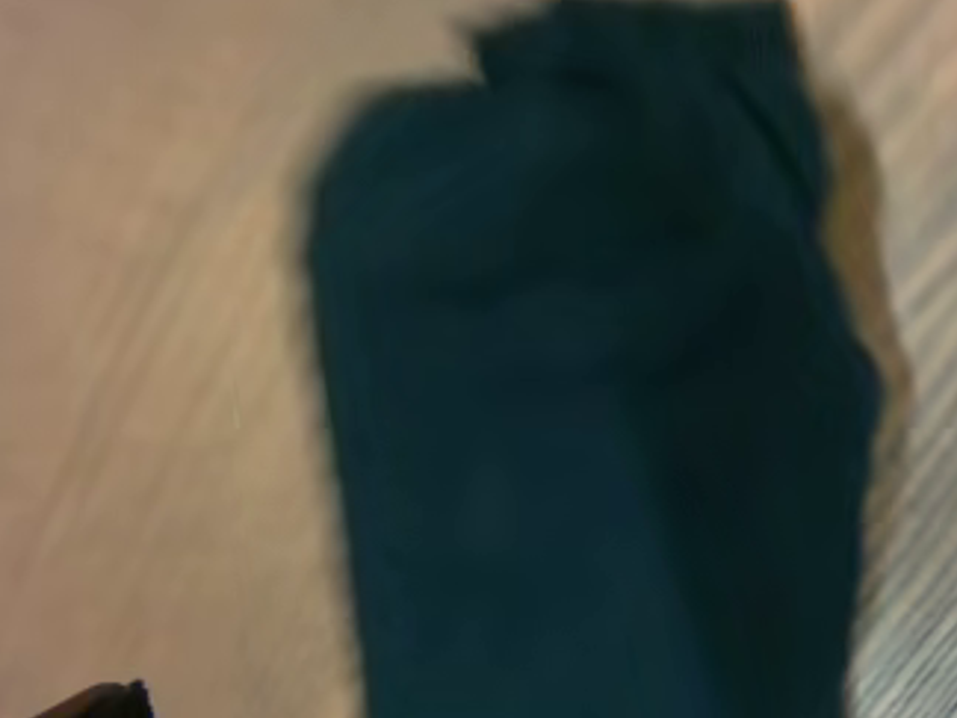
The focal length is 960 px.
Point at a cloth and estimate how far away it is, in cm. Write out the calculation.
Pixel: (598, 364)
Edge pixels: (344, 497), (869, 437)
Size in pixels = sqrt((869 - 344)^2 + (497 - 437)^2) = 528 px
Physical size ≈ 14.0 cm
Depth = focal length * physical size / size in pixels = 960 * 14.0 / 528 = 25.5 cm
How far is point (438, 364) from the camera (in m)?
0.25
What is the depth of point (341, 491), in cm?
26.3
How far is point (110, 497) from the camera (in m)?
0.29
